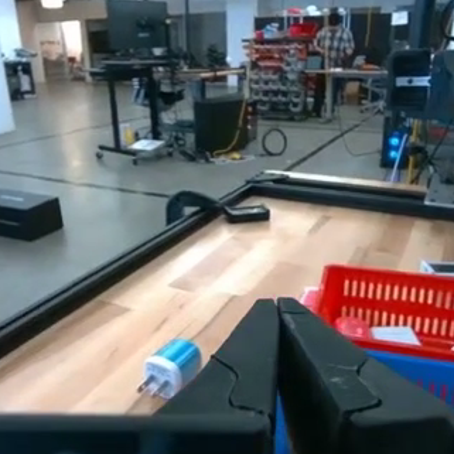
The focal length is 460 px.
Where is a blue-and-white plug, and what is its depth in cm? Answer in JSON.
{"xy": [170, 367], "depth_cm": 32.9}
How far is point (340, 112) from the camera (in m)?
5.353
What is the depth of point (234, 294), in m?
0.480
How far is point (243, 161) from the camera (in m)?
4.255
